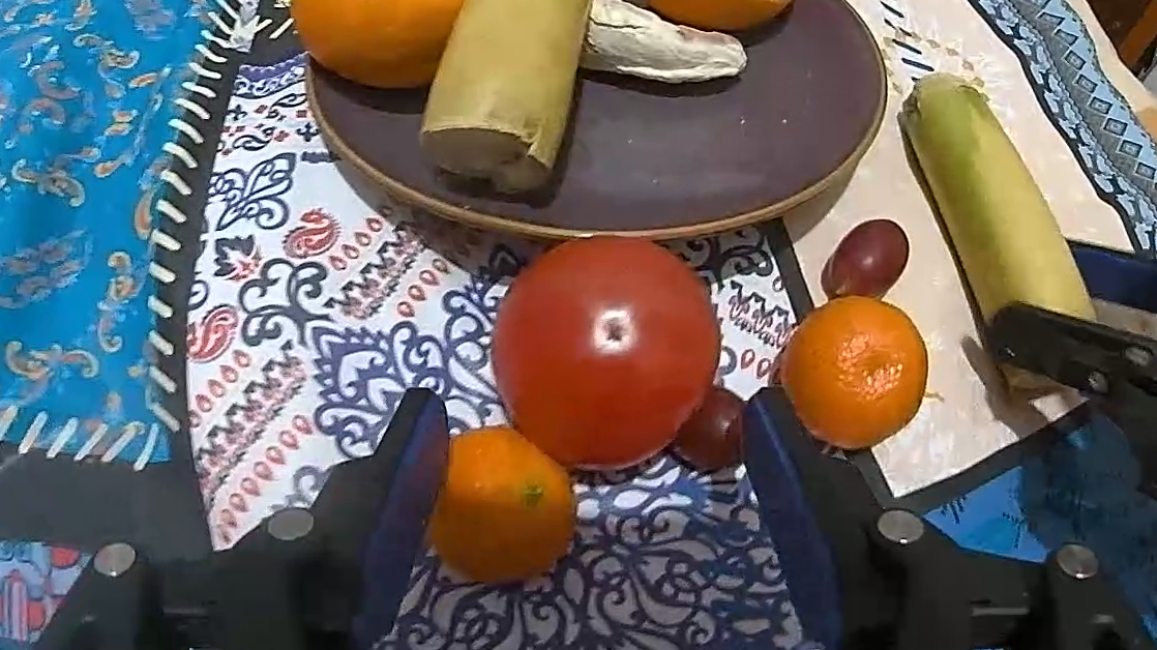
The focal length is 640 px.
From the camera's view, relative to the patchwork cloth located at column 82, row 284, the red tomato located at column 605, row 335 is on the right.
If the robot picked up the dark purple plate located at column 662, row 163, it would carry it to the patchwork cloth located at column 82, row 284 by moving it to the left in the frame.
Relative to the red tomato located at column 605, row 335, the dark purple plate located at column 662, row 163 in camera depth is farther.
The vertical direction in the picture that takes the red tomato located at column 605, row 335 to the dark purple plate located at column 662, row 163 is up.
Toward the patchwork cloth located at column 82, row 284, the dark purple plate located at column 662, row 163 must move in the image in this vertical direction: down.
